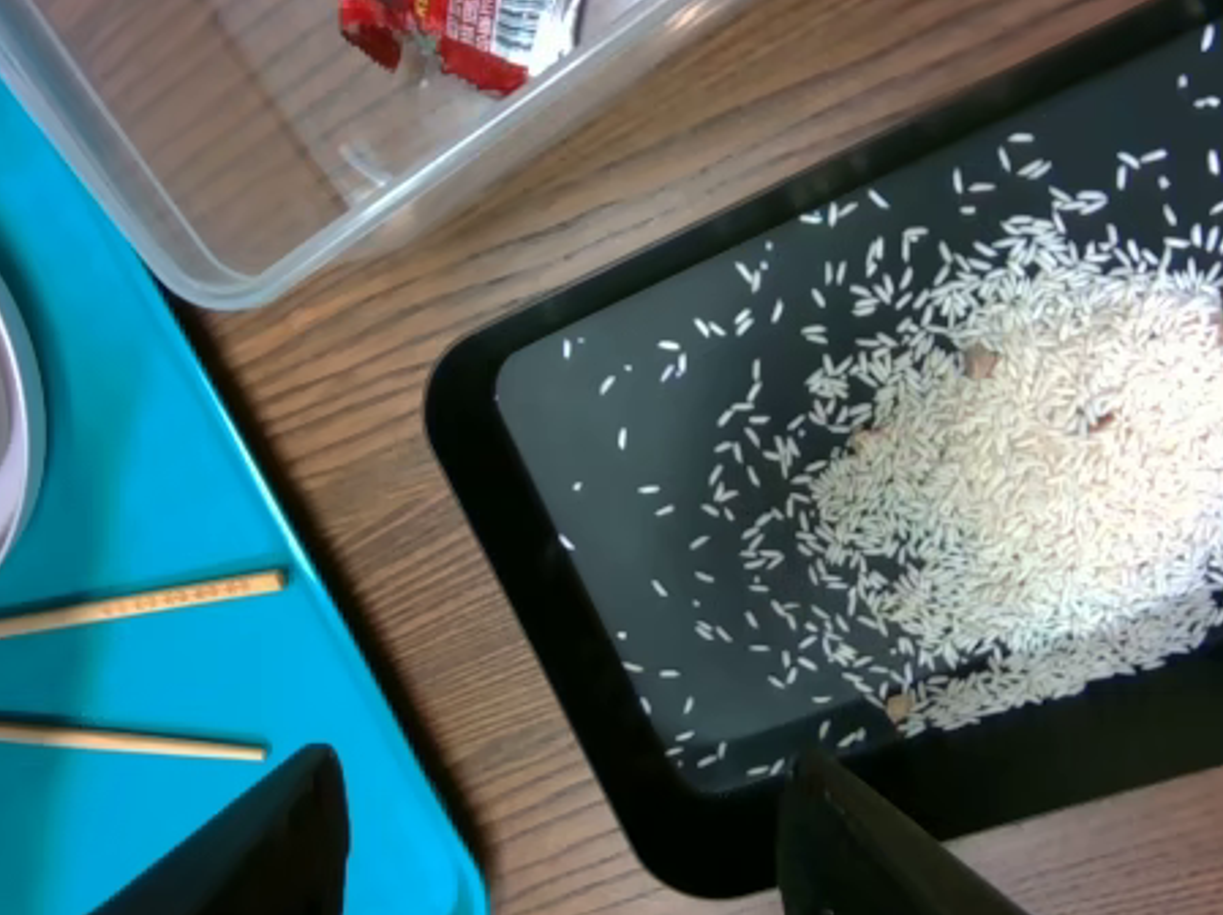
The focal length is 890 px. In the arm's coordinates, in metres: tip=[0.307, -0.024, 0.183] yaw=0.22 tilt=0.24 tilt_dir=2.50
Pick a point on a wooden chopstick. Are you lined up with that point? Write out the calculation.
Wooden chopstick: pixel (260, 584)
Going straight down, the gripper lands at: (656, 436)
Error right in the picture ≈ -0.137 m
Error up in the picture ≈ -0.058 m
Picture right, in the arm's axes = (cos(yaw), sin(yaw)) = (cos(0.22), sin(0.22)) = (0.976, 0.218)
Picture up, in the arm's axes = (-sin(yaw), cos(yaw)) = (-0.218, 0.976)
Move = error right · picture right + error up · picture up = -0.137 · (0.976, 0.218) + (-0.058) · (-0.218, 0.976) = (-0.121, -0.086) m
Goal = tip + move = (0.307, -0.024) + (-0.121, -0.086) = (0.186, -0.110) m
Length of the move = √((-0.121)² + (-0.086)²) = 0.148 m
Lined up (within 0.02 m)? 0.148 ≥ 0.02, so no
